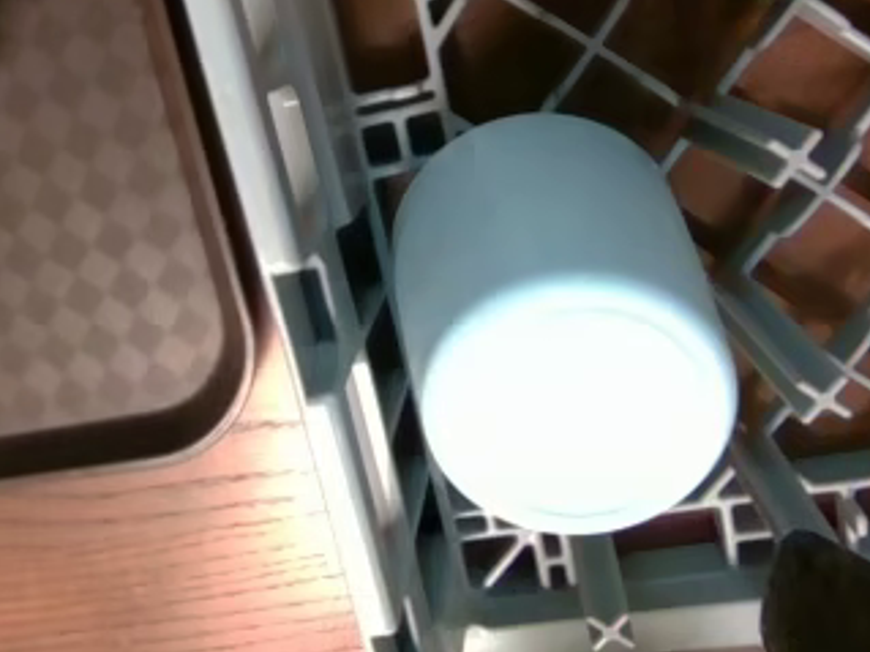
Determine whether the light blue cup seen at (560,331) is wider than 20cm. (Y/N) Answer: N
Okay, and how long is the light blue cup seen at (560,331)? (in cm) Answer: 10.4cm
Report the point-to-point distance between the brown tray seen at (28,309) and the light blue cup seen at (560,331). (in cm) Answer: 20.4cm
